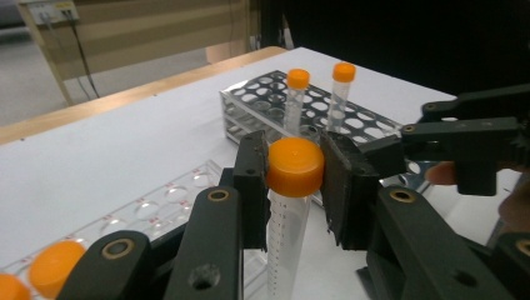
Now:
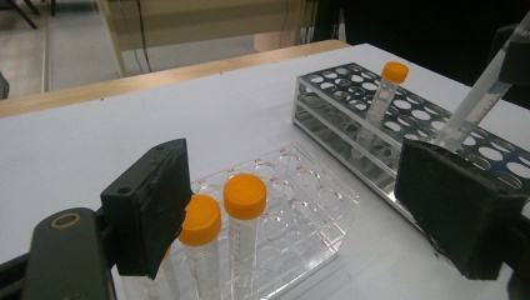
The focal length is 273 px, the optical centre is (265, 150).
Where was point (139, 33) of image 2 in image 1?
[80, 60]
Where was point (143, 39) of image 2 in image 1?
[85, 66]
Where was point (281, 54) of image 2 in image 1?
[219, 67]
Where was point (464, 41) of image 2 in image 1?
[395, 34]
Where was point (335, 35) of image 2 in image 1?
[282, 40]
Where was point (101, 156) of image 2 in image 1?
[19, 203]
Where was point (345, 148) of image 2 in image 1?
hidden
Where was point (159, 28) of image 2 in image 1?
[101, 52]
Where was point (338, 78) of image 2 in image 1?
[260, 87]
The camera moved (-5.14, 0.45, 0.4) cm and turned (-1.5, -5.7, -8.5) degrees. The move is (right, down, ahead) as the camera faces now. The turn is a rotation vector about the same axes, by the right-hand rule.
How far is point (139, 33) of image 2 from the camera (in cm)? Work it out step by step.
Same point in image 1: (80, 60)
Lens distortion: small
Corrected for the turn = (80, 60) rotated by (1.5, 5.7, 8.5) degrees = (130, 34)
Parallax in x = 130 - 139 = -9 px, too small to triangulate
Depth by eye ≈ 140.3 cm
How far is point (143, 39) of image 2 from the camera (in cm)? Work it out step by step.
Same point in image 1: (85, 66)
Lens distortion: small
Corrected for the turn = (85, 66) rotated by (1.5, 5.7, 8.5) degrees = (134, 40)
Parallax in x = 134 - 143 = -9 px, too small to triangulate
Depth by eye ≈ 141.6 cm
